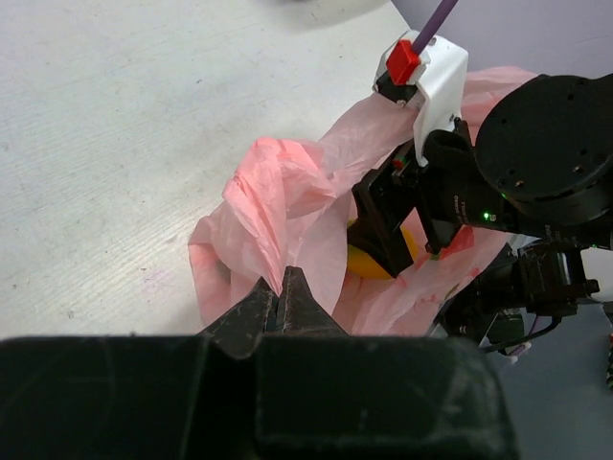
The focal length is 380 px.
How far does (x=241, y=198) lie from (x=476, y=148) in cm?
12.6

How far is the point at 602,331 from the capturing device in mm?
665

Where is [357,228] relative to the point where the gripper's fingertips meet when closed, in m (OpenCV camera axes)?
(0.054, -0.021, 0.166)

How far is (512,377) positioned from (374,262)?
0.359m

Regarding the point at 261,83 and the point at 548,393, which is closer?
the point at 261,83

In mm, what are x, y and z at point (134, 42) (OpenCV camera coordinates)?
(-173, -200, 391)

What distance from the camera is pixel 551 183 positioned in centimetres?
15.8

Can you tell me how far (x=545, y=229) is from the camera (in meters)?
0.224

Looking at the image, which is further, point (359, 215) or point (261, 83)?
point (261, 83)

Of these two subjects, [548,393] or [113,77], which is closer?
[113,77]

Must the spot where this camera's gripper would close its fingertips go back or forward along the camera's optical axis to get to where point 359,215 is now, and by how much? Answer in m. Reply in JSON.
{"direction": "forward", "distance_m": 0.136}

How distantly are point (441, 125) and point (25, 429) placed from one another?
0.265 meters

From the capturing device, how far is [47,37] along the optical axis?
35.1 cm

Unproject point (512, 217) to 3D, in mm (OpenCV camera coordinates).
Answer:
(135, -10, 236)

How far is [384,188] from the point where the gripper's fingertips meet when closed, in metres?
0.138

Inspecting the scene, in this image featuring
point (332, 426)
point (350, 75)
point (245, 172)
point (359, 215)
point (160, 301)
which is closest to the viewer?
point (332, 426)

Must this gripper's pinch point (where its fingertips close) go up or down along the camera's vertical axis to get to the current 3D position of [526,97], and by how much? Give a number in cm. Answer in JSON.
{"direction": "up", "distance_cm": 8.0}

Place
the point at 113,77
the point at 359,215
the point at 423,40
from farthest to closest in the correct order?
the point at 113,77 → the point at 359,215 → the point at 423,40

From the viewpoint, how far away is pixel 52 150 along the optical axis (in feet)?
1.073

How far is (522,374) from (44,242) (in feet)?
2.018

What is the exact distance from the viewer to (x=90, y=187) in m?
0.334

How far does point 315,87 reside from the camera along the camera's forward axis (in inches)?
19.42

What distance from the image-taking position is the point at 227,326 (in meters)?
0.088

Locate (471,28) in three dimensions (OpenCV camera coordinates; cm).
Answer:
(28.4, -33.8, 61.3)

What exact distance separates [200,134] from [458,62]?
26.2 centimetres

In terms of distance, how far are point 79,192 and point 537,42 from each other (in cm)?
65.9

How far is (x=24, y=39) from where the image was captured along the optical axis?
1.118 feet
